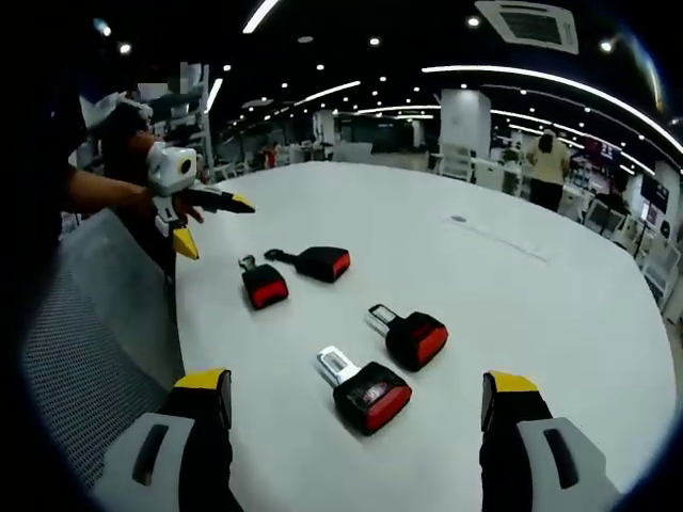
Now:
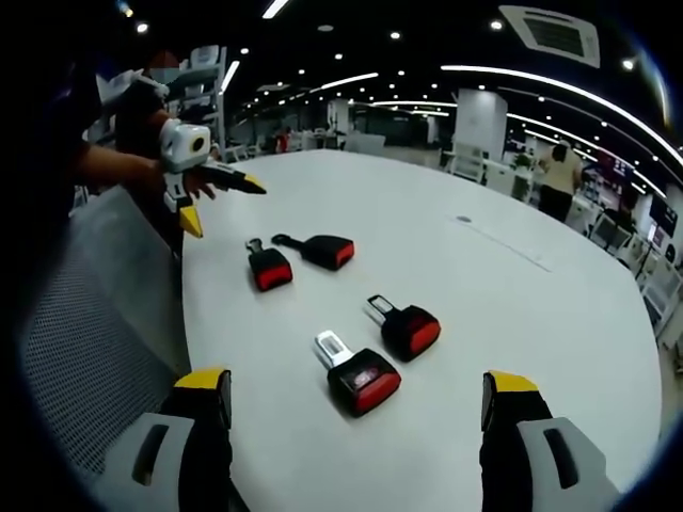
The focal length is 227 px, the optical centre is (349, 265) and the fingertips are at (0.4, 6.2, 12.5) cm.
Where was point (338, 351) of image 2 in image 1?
[343, 367]
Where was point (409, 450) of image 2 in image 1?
[424, 464]
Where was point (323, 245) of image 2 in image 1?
[318, 257]
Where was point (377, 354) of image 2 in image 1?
[384, 367]
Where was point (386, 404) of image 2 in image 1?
[398, 419]
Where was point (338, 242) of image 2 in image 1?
[333, 253]
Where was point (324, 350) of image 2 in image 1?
[328, 367]
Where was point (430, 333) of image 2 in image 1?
[437, 339]
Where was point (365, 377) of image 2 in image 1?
[374, 393]
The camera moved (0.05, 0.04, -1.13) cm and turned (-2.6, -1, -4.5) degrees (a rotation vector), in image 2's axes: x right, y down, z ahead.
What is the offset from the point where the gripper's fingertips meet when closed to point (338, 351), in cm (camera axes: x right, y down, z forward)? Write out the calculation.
Same point in image 1: (343, 367)
Lens distortion: small
With the camera's turn undone = (343, 367) rotated by (2.6, 1, 4.5) degrees = (340, 354)
Parallax in y = 354 - 351 = 3 px, too small to triangulate
Depth ~ 21.3 cm
Right of the camera ~ -1.1 cm
Down from the camera ~ 8.5 cm
From the fingertips = (right, down, depth) - fingertips = (-1.1, 8.5, 21.3) - (0.4, 6.2, 12.5) = (-1.5, 2.3, 8.8) cm
Would closing now pinch that exact spot? no
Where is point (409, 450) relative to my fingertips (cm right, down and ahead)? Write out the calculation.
Same point in image 1: (424, 464)
Lens distortion: too large to triangulate
Depth ~ 13.4 cm
Right of the camera ~ 4.8 cm
Down from the camera ~ 15.0 cm
From the fingertips = (right, down, depth) - fingertips = (4.8, 15.0, 13.4) - (0.4, 6.2, 12.5) = (4.4, 8.8, 0.9) cm
Would closing now pinch that exact spot? no
